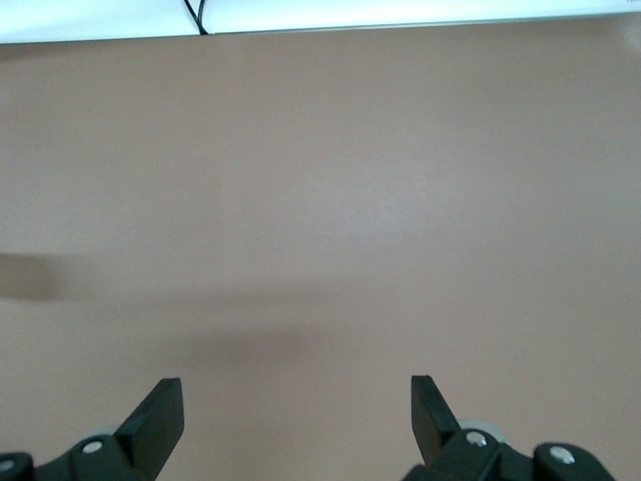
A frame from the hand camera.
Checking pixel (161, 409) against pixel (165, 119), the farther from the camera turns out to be pixel (165, 119).
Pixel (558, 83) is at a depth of sixty-three centimetres.
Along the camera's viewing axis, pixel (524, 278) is sixty-three centimetres out.
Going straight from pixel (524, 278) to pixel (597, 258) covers thirteen centimetres.
